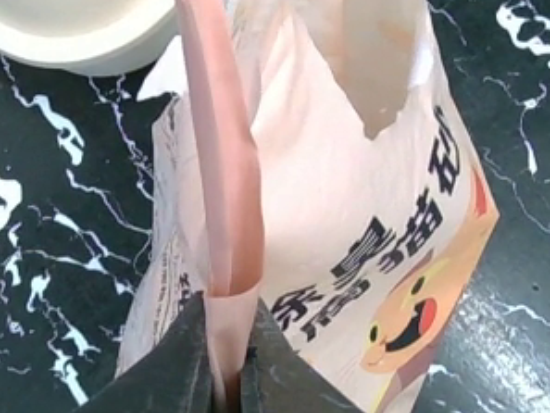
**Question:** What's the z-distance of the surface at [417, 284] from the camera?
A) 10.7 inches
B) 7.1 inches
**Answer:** A

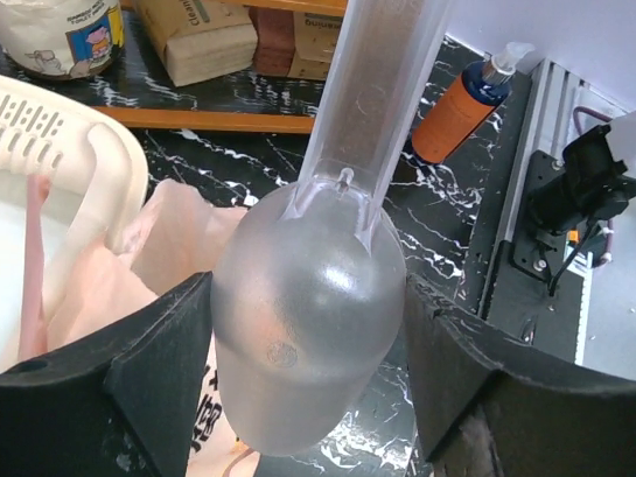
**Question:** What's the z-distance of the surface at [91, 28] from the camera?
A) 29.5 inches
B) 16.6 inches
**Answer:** B

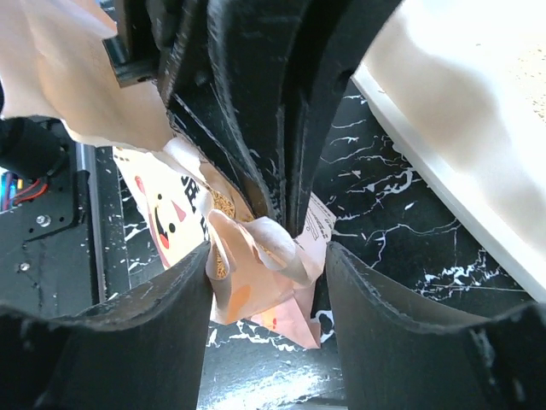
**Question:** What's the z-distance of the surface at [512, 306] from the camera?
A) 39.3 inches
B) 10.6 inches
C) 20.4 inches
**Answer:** B

